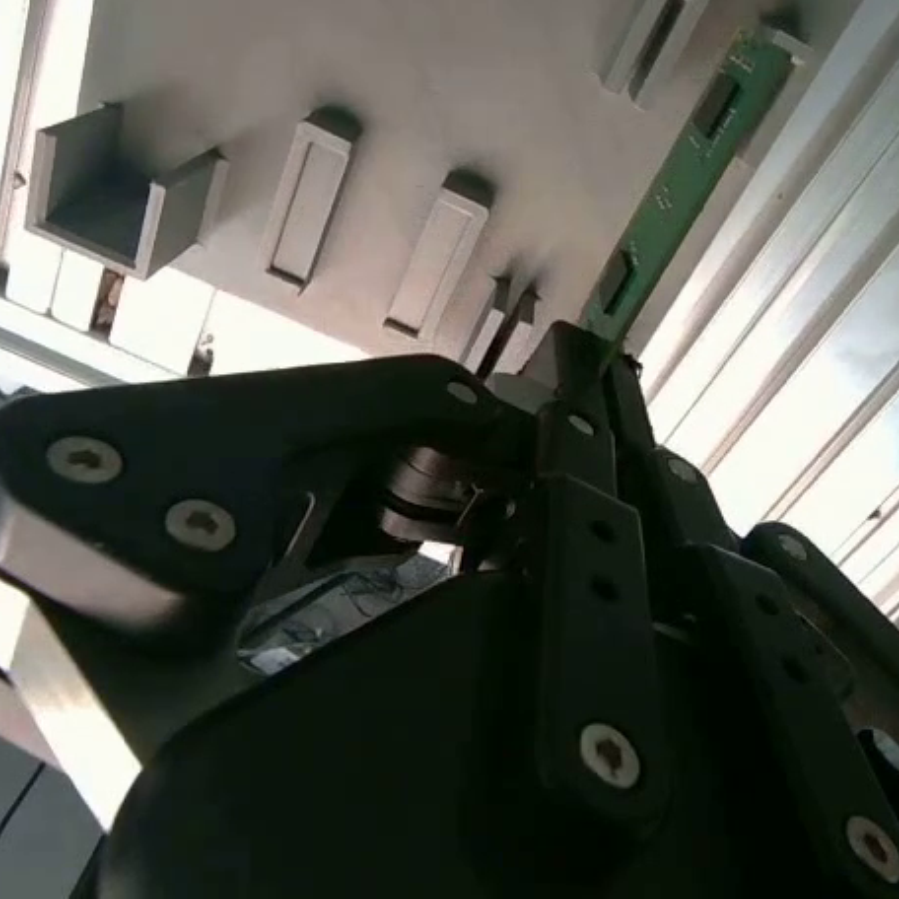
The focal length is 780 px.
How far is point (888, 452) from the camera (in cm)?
31.6
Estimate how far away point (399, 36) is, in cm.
23.6
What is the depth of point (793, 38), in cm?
23.4
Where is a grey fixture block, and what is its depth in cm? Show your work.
Pixel: (121, 217)
Edges: (35, 150), (203, 227)
Size in pixels = sqrt((203 - 35)**2 + (227 - 150)**2) = 185 px
Real size ~ 5.5 cm
Distance from the camera = focal length * real size / size in pixels = 780 * 5.5 / 185 = 23.2 cm
